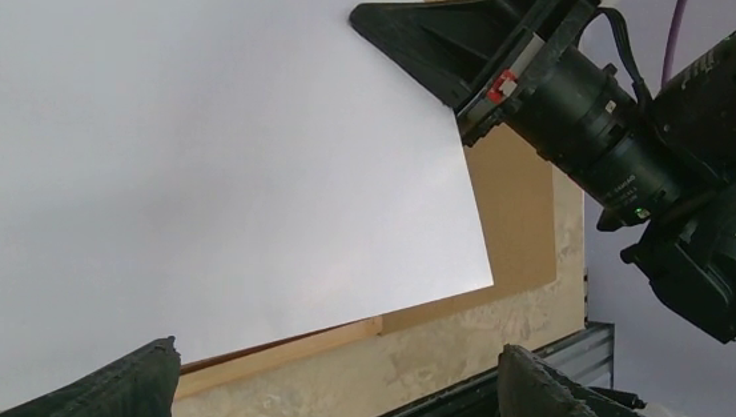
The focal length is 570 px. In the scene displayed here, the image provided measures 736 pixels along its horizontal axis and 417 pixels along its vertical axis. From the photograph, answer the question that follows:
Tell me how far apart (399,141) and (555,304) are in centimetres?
45.0

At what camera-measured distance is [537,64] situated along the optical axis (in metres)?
0.301

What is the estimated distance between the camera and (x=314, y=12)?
0.323 meters

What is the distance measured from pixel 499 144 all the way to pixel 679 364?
417 mm

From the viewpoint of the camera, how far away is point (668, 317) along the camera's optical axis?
75.1 centimetres

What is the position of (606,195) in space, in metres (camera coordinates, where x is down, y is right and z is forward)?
(-0.007, 0.139, 0.334)

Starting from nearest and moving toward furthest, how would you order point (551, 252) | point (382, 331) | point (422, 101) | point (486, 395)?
point (422, 101) < point (382, 331) < point (486, 395) < point (551, 252)

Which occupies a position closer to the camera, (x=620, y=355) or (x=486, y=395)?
(x=486, y=395)

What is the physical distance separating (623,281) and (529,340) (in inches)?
9.18

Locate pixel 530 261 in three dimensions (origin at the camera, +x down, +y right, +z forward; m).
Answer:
(0.061, 0.183, 0.642)

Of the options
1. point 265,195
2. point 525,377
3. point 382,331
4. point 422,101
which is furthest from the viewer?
point 382,331

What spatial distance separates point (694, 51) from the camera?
72.3 centimetres

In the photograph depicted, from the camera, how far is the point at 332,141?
315 millimetres

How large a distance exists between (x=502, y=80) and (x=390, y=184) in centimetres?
8.0

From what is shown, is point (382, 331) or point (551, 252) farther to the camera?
point (551, 252)

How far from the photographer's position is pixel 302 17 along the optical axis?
32.0cm

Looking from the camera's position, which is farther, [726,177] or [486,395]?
[486,395]

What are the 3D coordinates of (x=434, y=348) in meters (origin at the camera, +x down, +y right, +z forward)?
(0.130, 0.062, 0.522)

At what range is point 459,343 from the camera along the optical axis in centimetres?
55.0

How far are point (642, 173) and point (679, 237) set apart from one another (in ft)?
0.134

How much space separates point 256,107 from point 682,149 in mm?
228

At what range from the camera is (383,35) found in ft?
1.047

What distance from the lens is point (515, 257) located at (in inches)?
24.41
